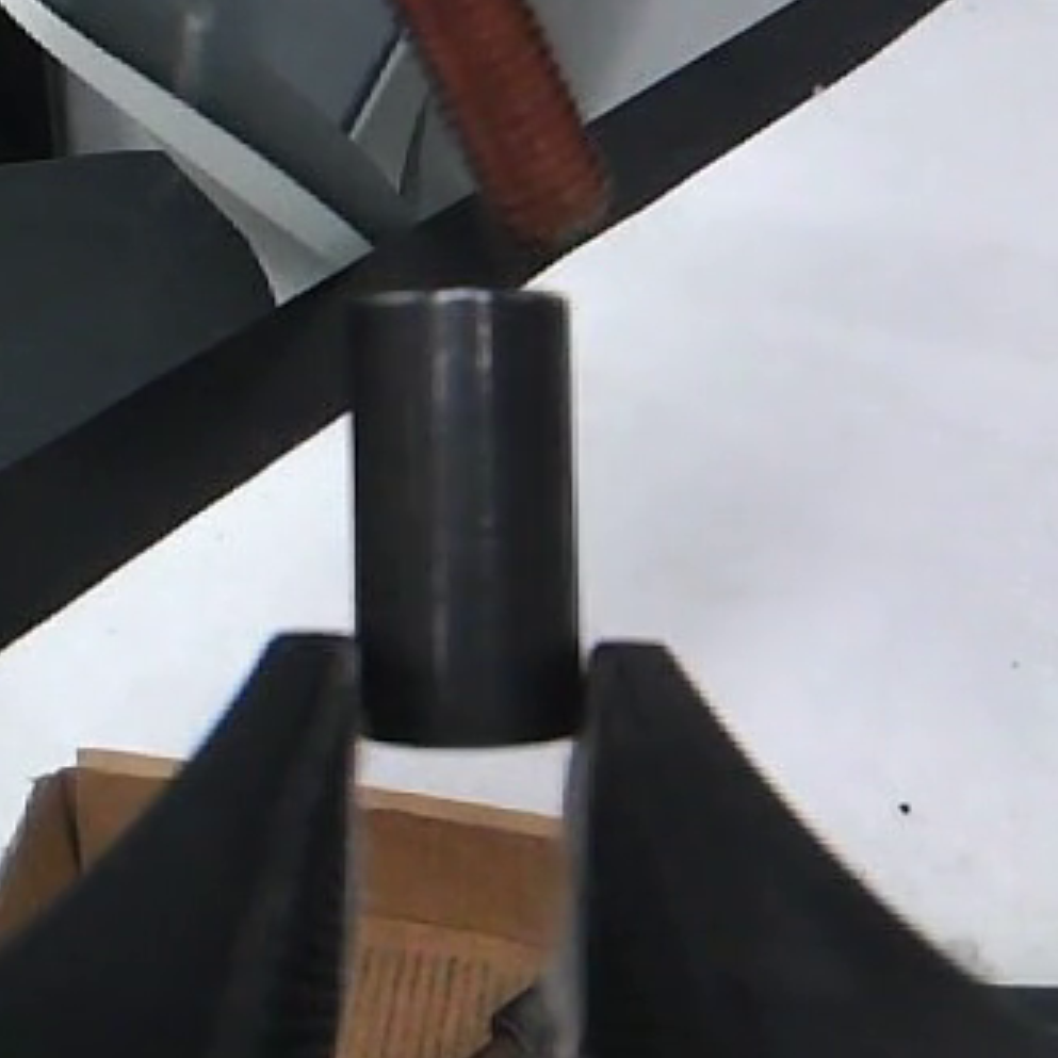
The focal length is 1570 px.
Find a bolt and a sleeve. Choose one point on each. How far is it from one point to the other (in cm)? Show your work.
Bolt: at (484, 65), depth ≈ 10.7 cm
Sleeve: at (461, 497), depth ≈ 11.5 cm
Difference in the image plane ≈ 3.0 cm
Depth difference = 11.5 - 10.7 = 0.8 cm
Total distance = sqrt(difference in the image plane^2 + depth difference^2) = sqrt(3.0^2 + 0.8^2) = 3.1 cm
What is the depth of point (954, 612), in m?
0.467
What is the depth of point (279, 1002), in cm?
7.9
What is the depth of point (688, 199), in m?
0.626
